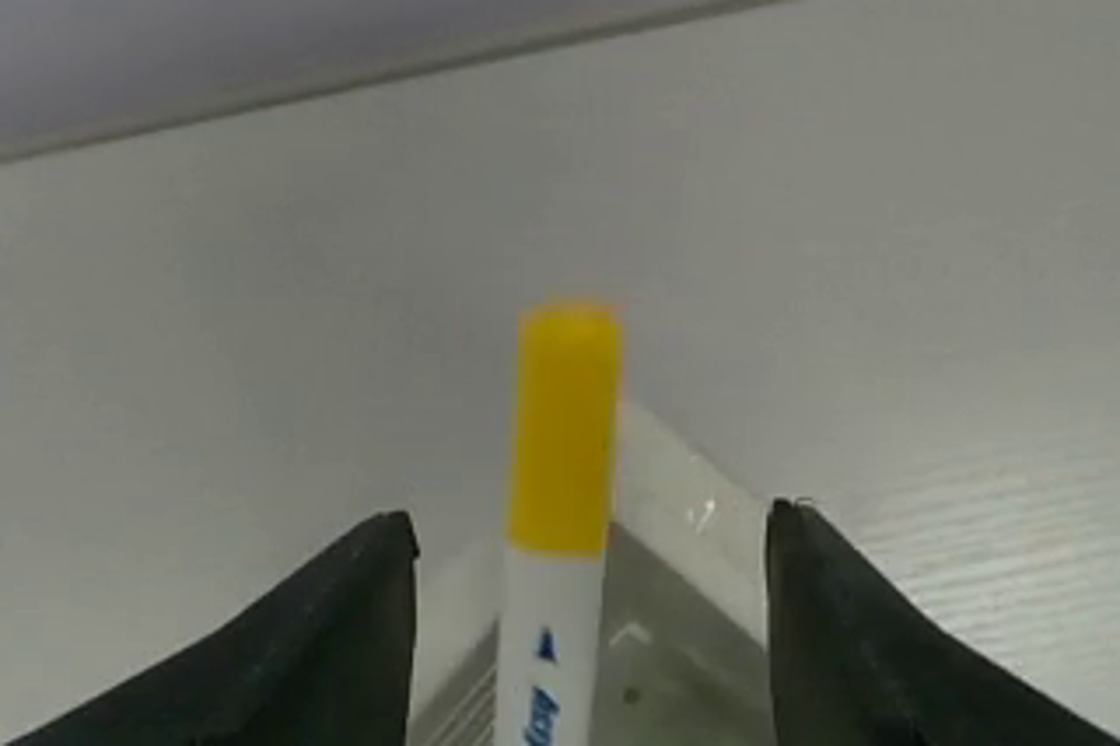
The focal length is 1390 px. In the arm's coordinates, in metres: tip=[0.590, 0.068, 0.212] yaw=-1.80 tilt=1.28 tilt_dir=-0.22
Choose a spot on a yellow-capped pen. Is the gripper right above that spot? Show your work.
Yellow-capped pen: at (544, 709)
Where the gripper would land: (605, 592)
Error right in the image ≈ -0.010 m
Error up in the image ≈ -0.011 m
Image right, in the arm's axes = (cos(yaw), sin(yaw)) = (cos(-1.80), sin(-1.80)) = (-0.227, -0.974)
Image up, in the arm's axes = (-sin(yaw), cos(yaw)) = (0.974, -0.227)
Move = error right × image right + error up × image up = -0.010 × (-0.227, -0.974) + (-0.011) × (0.974, -0.227) = (-0.008, 0.012) m
New position = tip + move = (0.590, 0.068) + (-0.008, 0.012) = (0.582, 0.080) m
Length of the move = √((-0.008)² + 0.012²) = 0.014 m
Lined up (within 0.02 m)? 0.014 < 0.02, so yes
